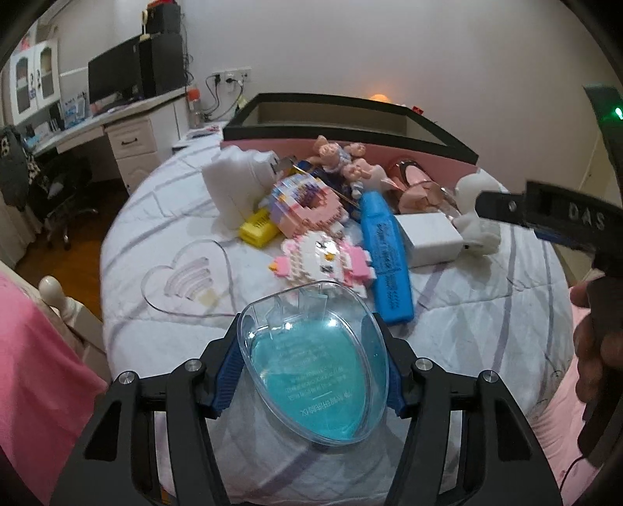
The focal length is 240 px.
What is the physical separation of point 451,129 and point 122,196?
2.524 meters

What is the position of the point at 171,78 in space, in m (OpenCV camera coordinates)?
(-0.748, -0.984, 0.899)

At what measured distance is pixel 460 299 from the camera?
14.0cm

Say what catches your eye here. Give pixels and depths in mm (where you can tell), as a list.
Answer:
- blue case (384, 265): 142 mm
- clear egg-shaped case (315, 370)
- white box (428, 238): 158 mm
- block-built kitty (323, 261): 128 mm

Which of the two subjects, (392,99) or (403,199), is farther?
(392,99)

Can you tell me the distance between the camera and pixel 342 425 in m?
0.074

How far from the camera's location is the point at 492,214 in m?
0.116

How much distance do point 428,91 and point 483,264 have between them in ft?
5.058

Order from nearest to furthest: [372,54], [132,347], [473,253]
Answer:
[132,347] < [473,253] < [372,54]

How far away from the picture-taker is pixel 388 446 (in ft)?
0.262

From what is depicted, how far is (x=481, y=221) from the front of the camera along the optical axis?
148 mm

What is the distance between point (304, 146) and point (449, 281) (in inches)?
6.68

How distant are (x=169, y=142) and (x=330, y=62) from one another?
1.007m

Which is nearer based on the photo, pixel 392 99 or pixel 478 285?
pixel 478 285

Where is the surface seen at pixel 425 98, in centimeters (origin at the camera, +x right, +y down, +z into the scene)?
(75.7, -100.4, 114.6)

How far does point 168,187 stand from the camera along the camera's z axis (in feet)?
0.716

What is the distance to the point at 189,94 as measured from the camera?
104.8cm

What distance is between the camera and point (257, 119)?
1.201 feet
